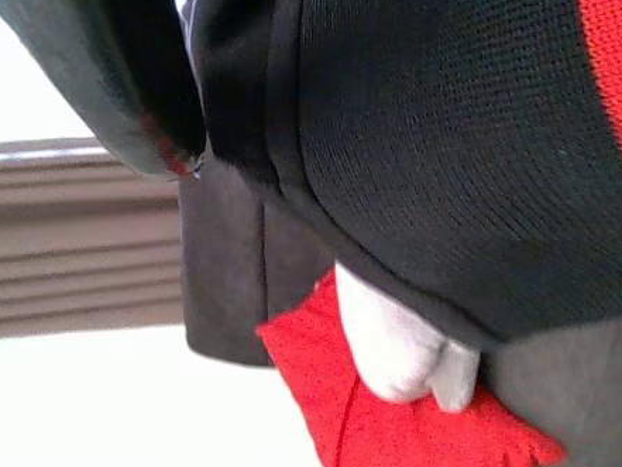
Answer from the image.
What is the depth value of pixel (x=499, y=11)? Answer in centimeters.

Somewhere near 6.3 centimeters.

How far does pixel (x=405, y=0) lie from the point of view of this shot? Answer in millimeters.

Somewhere near 76 millimeters.

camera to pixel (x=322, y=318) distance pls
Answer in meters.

It's about 0.873 meters away.

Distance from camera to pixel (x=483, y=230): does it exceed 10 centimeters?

no

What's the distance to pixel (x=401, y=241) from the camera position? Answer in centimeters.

Its depth is about 8.6 centimeters.

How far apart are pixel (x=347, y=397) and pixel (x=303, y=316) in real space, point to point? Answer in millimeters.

My estimate is 137 millimeters.

